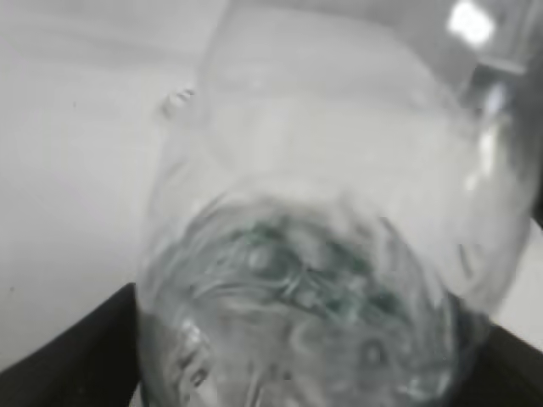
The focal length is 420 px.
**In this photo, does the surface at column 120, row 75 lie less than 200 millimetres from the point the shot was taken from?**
No.

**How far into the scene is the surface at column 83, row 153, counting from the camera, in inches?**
Roughly 8.5 inches.

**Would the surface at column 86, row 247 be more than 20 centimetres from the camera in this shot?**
No.

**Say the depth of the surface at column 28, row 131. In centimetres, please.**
Somewhere near 22.3 centimetres.

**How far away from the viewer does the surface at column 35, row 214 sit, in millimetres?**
Roughly 182 millimetres.

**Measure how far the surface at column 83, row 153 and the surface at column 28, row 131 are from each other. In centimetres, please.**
It's about 3.5 centimetres.

